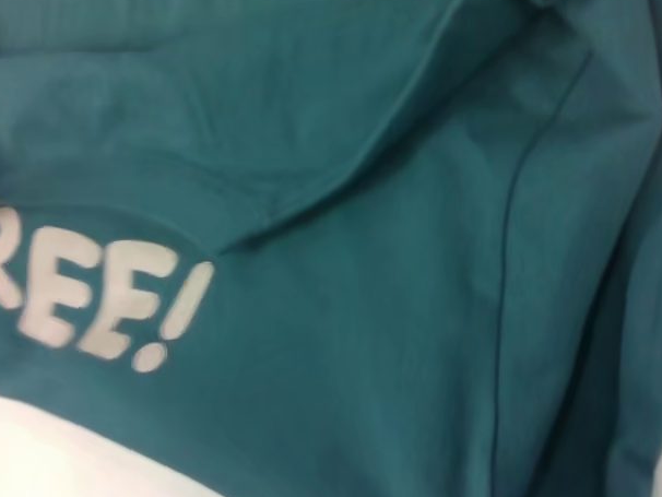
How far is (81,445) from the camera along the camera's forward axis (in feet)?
1.039

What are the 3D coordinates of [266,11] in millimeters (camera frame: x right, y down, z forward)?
(-28, -103, 290)

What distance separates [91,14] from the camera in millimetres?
347

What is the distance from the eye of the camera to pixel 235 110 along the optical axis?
0.292 metres

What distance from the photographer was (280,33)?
11.16 inches

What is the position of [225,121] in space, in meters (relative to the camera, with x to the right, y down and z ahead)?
(-0.047, -0.056, 0.293)

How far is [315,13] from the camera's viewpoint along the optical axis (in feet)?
0.907

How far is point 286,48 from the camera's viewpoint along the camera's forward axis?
0.924 ft

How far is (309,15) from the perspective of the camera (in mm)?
278

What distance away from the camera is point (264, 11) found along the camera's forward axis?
0.291 m

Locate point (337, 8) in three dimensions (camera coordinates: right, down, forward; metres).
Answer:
(0.002, -0.098, 0.272)

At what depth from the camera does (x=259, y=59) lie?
28.7 cm
